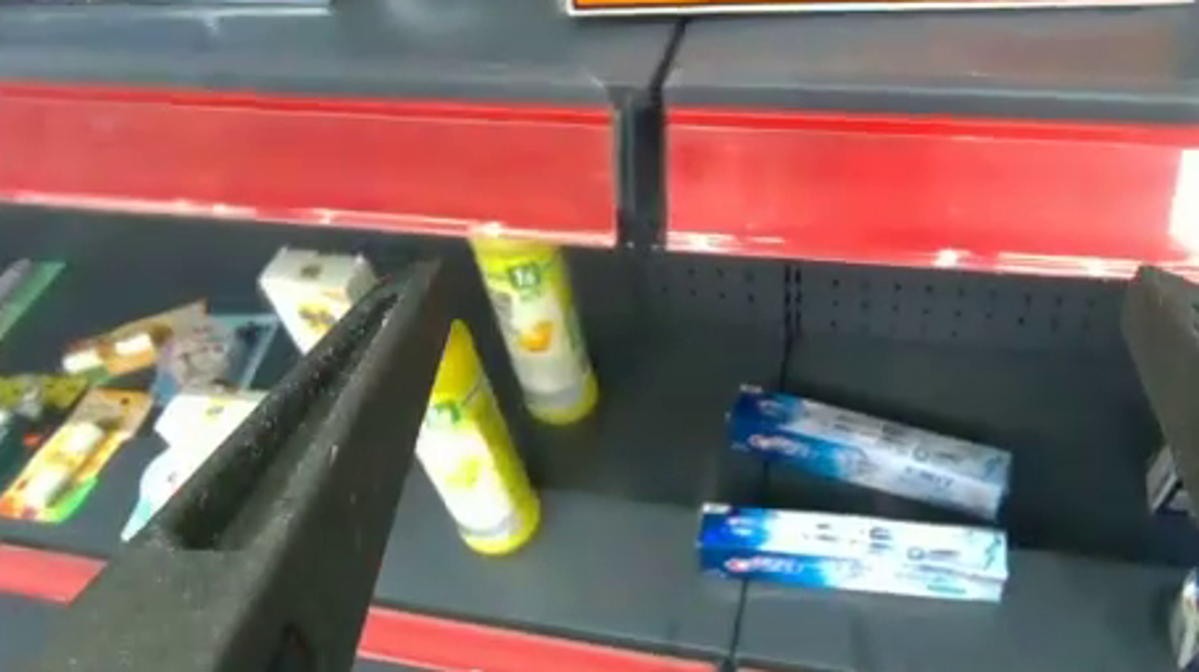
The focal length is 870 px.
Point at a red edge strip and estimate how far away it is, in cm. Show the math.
Pixel: (412, 167)
Edges: (243, 216), (248, 92)
Apparent size = √((248 - 243)² + (216 - 92)²) = 124 px
Real size ≈ 4.0 cm
Distance = focal length · real size / apparent size = 870 · 4.0 / 124 = 28.1 cm
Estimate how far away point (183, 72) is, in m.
0.261
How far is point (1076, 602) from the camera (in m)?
0.558
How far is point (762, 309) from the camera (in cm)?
73.9
